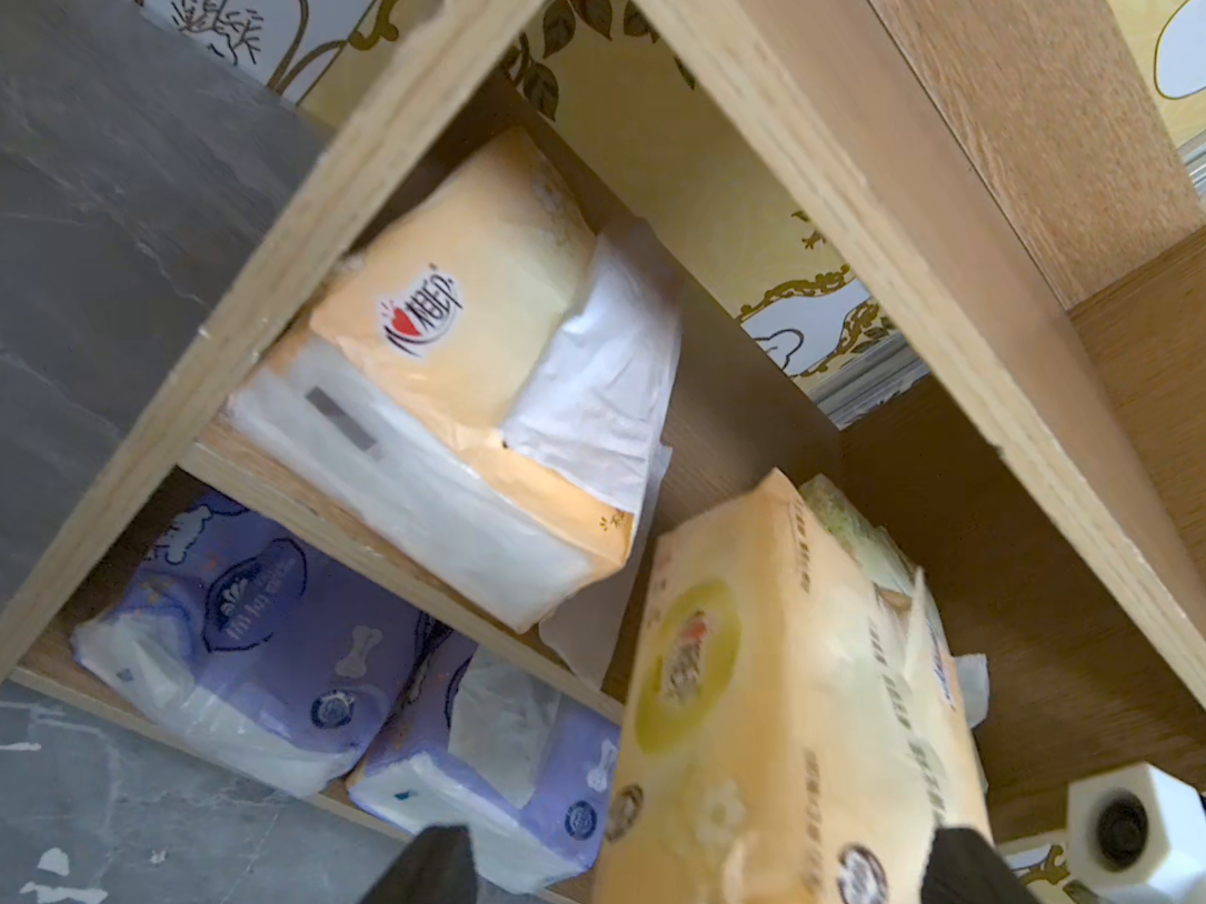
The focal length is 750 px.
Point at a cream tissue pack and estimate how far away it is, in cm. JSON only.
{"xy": [462, 395], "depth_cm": 18.1}
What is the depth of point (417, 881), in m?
0.082
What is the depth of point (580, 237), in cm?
24.7
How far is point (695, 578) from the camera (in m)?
0.200
